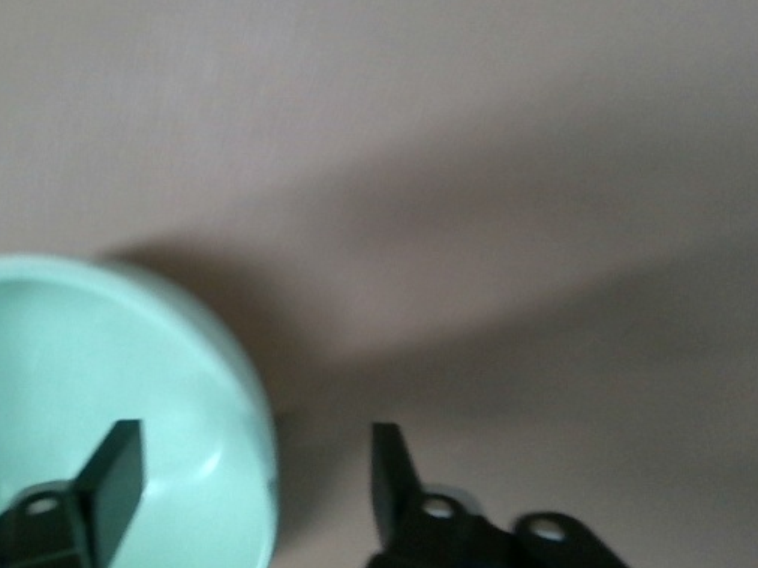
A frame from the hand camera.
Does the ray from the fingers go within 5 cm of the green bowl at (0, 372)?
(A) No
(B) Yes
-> A
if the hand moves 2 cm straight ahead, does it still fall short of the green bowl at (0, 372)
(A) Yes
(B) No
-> A
